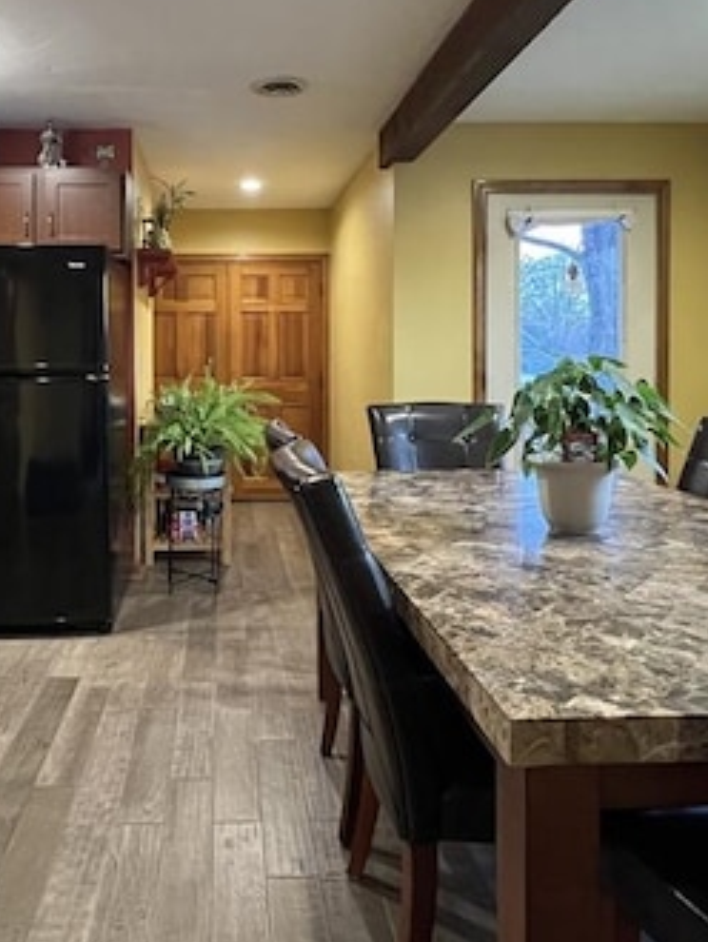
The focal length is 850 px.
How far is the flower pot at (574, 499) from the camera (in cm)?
188.1
